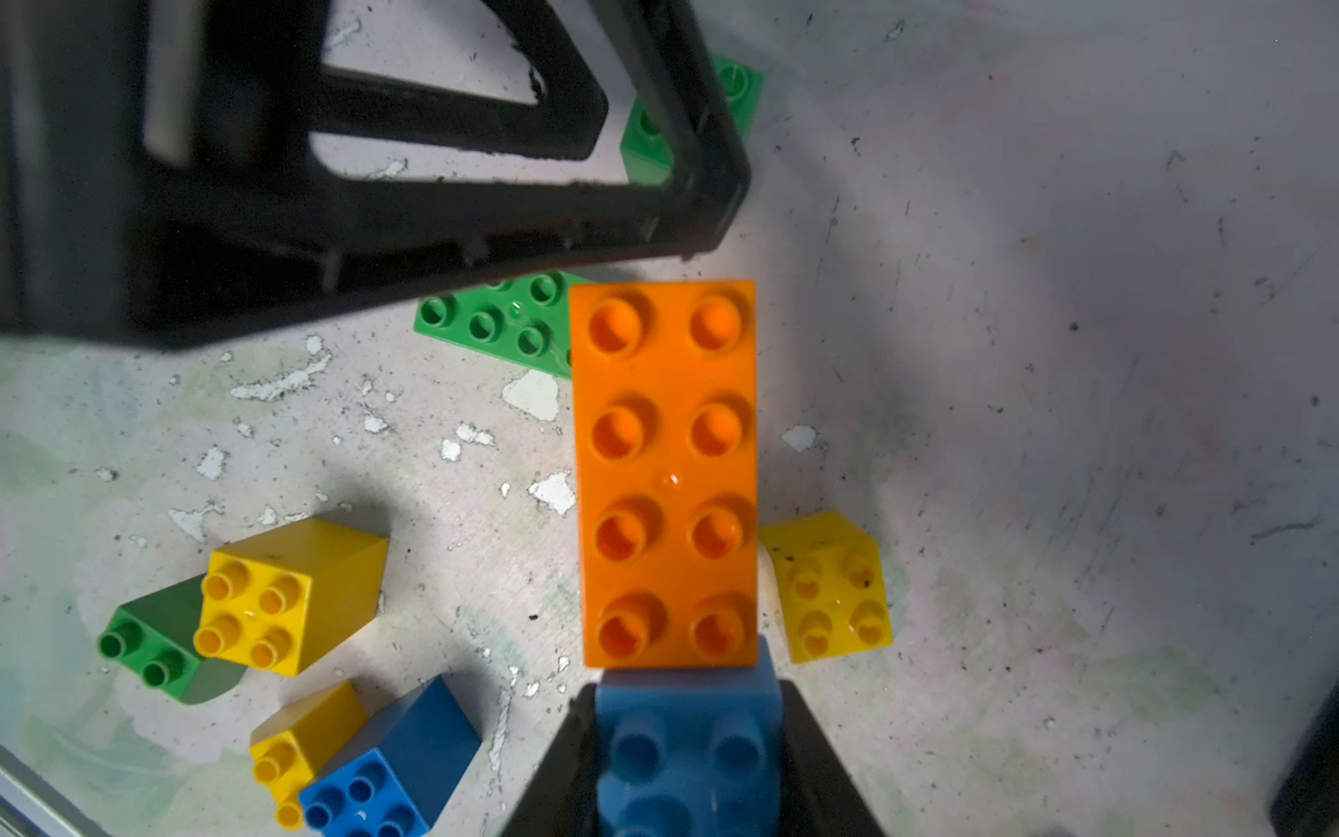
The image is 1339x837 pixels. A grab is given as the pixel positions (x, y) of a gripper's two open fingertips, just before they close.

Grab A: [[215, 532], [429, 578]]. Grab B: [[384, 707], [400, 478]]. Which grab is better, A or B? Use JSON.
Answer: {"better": "A", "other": "blocked"}

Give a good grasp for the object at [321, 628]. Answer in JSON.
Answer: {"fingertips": [[259, 489], [386, 663]]}

